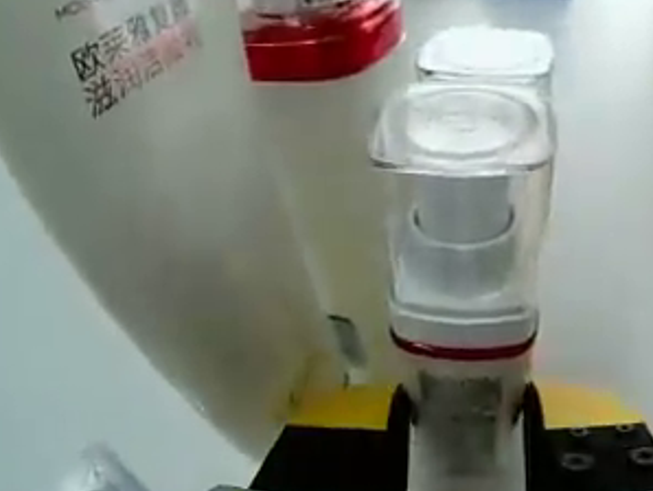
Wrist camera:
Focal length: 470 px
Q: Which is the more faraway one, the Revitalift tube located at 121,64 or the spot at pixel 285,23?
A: The spot at pixel 285,23.
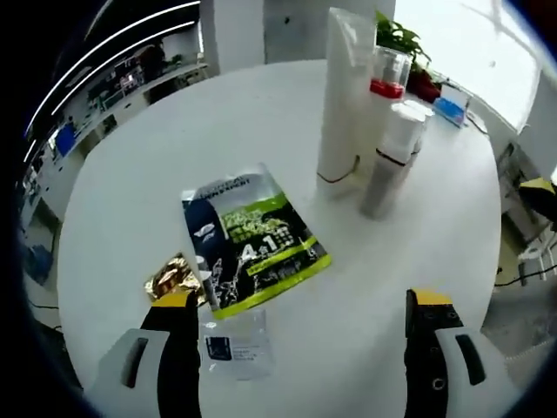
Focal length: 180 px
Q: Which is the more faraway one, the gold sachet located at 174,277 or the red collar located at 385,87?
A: The gold sachet.
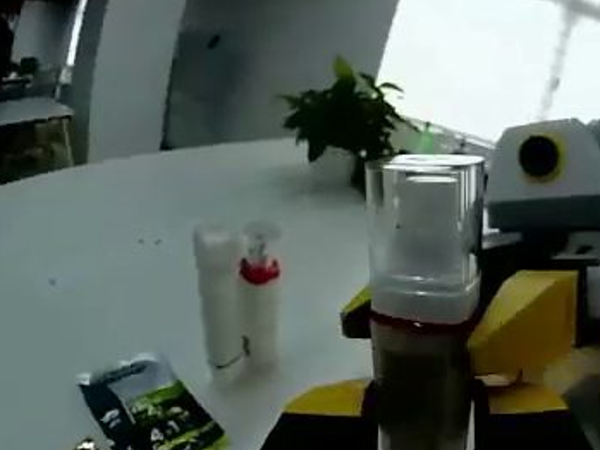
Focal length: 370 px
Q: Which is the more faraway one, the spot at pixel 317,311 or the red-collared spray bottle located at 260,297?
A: The spot at pixel 317,311.
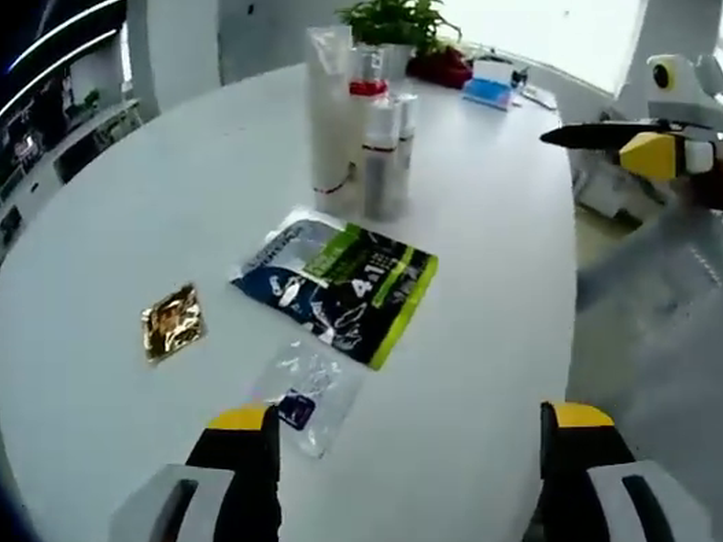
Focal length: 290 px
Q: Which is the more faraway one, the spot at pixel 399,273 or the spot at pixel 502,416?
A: The spot at pixel 399,273.
